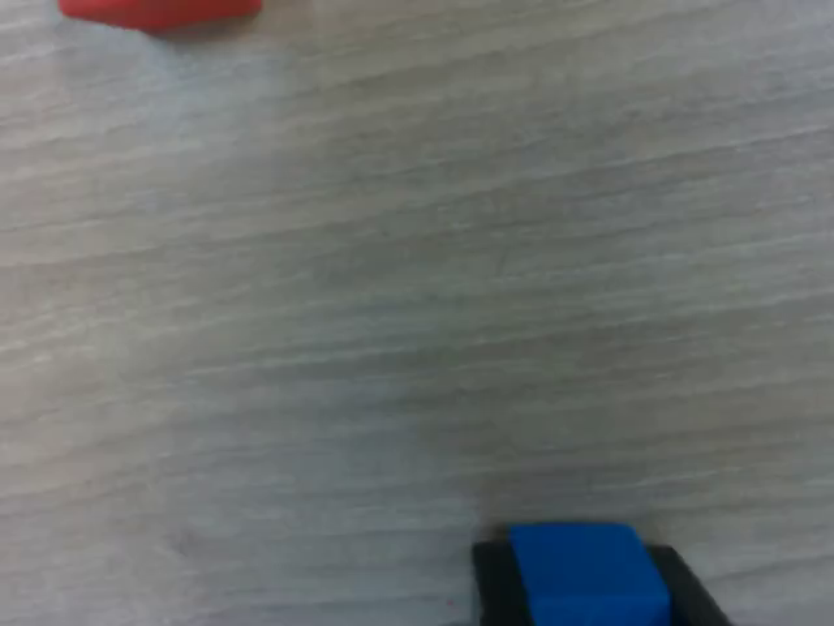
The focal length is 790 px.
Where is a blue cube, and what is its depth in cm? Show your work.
Position in the image: (589, 574)
Opposite edges: (520, 574), (658, 574)
Apparent span = 658 - 520 = 138 px
Real span ≈ 2.4 cm
Distance from the camera = focal length × real span / apparent span = 790 × 2.4 / 138 = 13.7 cm
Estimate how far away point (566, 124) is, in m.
0.14
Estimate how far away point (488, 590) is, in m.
0.14
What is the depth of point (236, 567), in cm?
17.7
